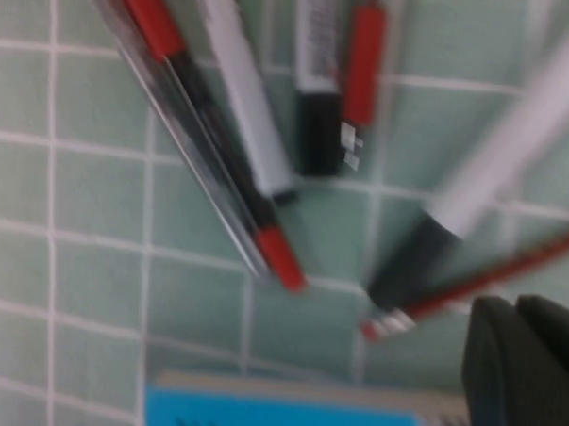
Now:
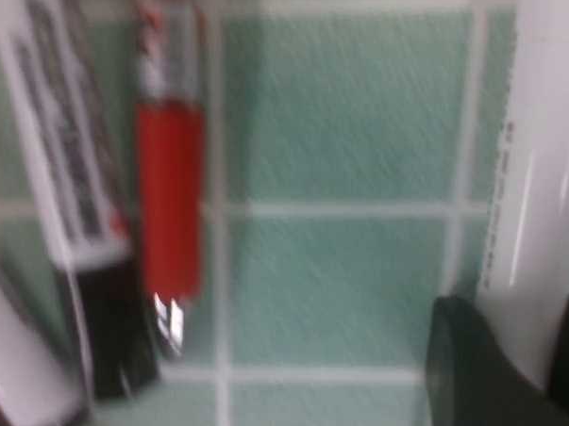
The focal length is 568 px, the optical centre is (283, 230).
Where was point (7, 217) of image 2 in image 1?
[271, 78]
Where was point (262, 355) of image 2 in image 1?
[402, 178]
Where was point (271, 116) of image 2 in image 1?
[426, 24]
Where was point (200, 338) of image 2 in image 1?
[365, 163]
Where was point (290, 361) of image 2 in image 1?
[418, 183]
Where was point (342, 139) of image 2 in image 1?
[467, 38]
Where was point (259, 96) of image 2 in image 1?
[421, 12]
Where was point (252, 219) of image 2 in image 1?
[407, 87]
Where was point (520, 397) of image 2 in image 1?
on the gripper
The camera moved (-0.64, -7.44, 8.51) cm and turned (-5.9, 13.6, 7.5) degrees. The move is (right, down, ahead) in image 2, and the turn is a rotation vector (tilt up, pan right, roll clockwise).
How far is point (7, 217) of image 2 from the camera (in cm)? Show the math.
Same point in image 1: (271, 78)
Lens distortion: small
With the camera's turn undone = (271, 78) rotated by (5.9, -13.6, -7.5) degrees = (105, 18)
Shift in y = 18 − 217 = -199 px
Pixels from centre = 18 − 230 = -212 px
Depth = (focal length × move down − pixels from centre × move ahead) ÷ shift = (568 × (-7.44) − (-212) × 8.51) ÷ (-199) = (-4225.92 − (-1804.12)) ÷ (-199) = -2421.8 ÷ (-199) = 12.2 cm
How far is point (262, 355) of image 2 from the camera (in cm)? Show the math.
Same point in image 1: (402, 178)
Lens distortion: small
With the camera's turn undone = (402, 178) rotated by (5.9, -13.6, -7.5) degrees = (255, 113)
Shift in y = 113 − 355 = -242 px
Pixels from centre = 113 − 230 = -117 px
Depth = (focal length × move down − pixels from centre × move ahead) ÷ shift = (568 × (-7.44) − (-117) × 8.51) ÷ (-242) = (-4225.92 − (-995.67)) ÷ (-242) = -3230.25 ÷ (-242) = 13.3 cm
